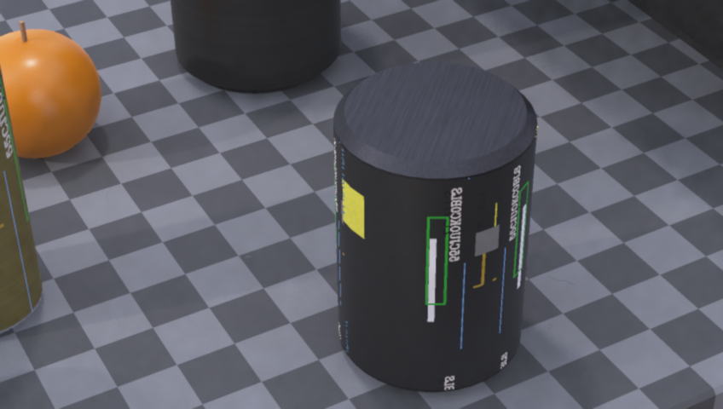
The surface at 679,44 and the can @ 432,223: distance in cm?
Answer: 31.5 centimetres
how about the can @ 432,223, is it farther than 40 centimetres from the camera
Answer: Yes
What's the 3D distance the surface at 527,273 to the surface at 253,37 in cm?
Answer: 19.0 centimetres
Depth estimate for the surface at 679,44, please. (in cm)
Answer: 75.8 centimetres
Estimate the camera's range to the surface at 268,66. (in cm)
Answer: 70.8 centimetres
Compute the norm of the vector from the surface at 710,25 to the surface at 268,66. (in cm)
Answer: 22.1 centimetres
What's the depth of the surface at 548,140 in this frame in cm?
Answer: 68.7 centimetres
